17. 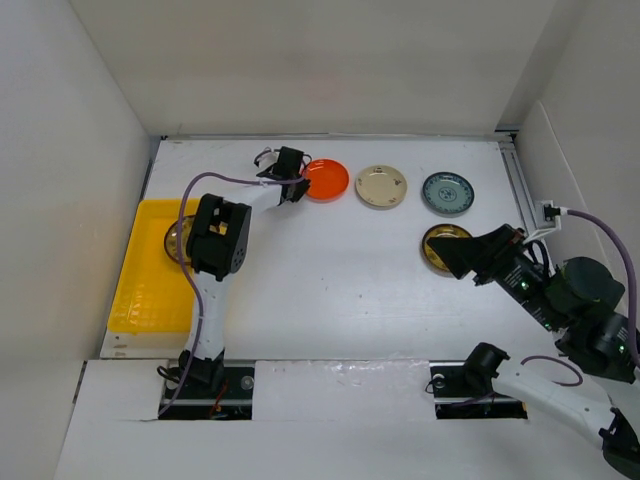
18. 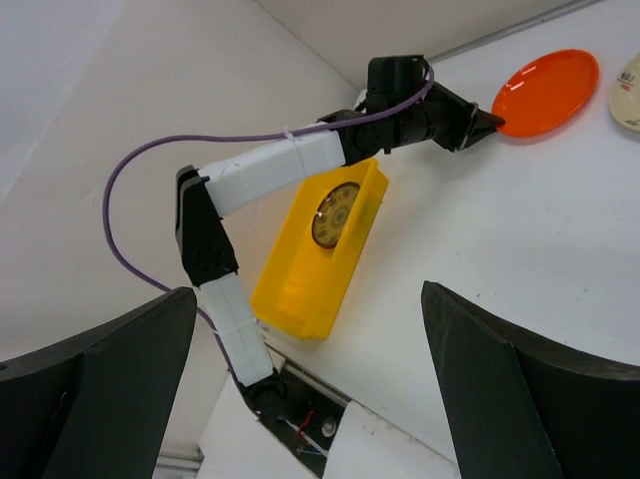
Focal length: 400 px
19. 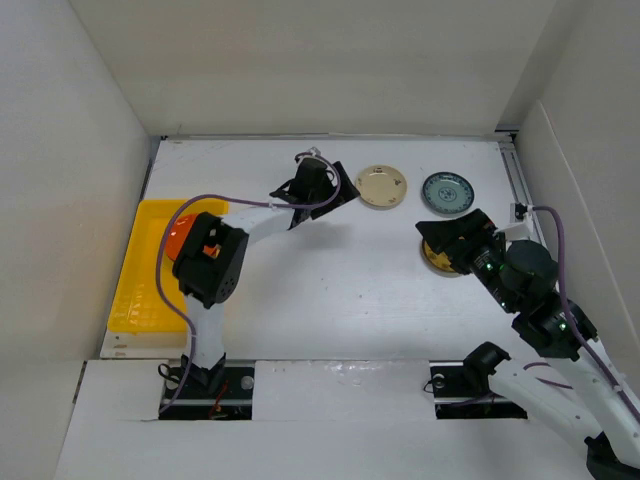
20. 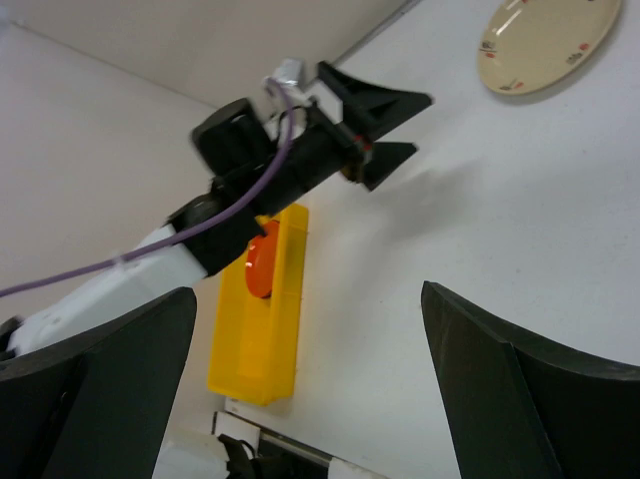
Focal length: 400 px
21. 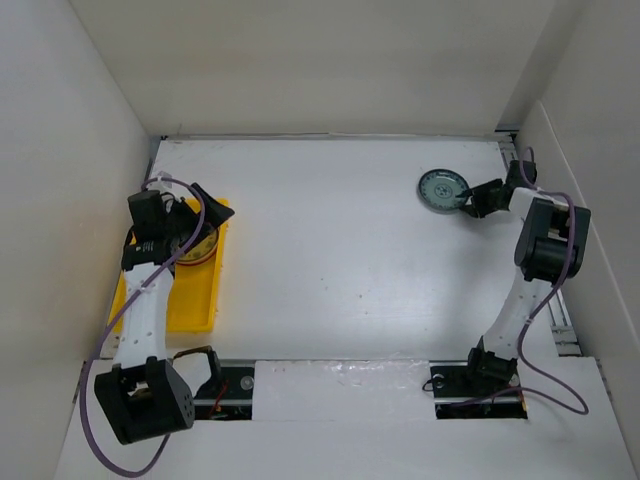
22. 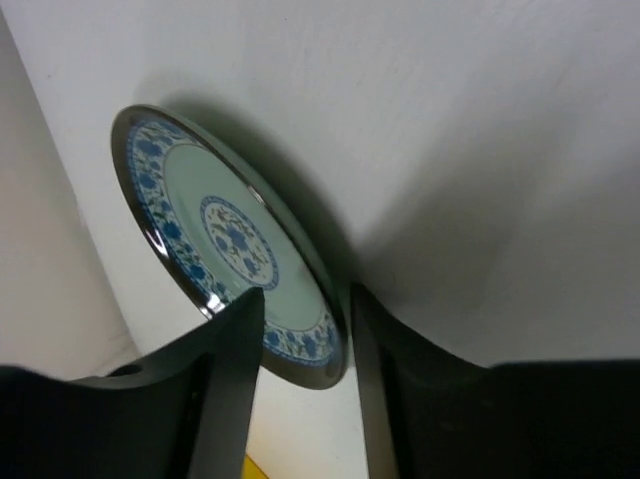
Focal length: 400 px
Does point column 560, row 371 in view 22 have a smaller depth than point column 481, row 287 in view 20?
Yes
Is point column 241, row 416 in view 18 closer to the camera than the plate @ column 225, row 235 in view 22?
No
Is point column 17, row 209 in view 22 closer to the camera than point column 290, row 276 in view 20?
Yes
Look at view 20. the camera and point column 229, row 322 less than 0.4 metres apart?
No
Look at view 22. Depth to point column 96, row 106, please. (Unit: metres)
0.213
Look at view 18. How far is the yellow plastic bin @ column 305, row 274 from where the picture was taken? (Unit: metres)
0.864
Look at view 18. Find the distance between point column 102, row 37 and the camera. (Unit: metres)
0.760
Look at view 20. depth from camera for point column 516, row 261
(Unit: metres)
0.403
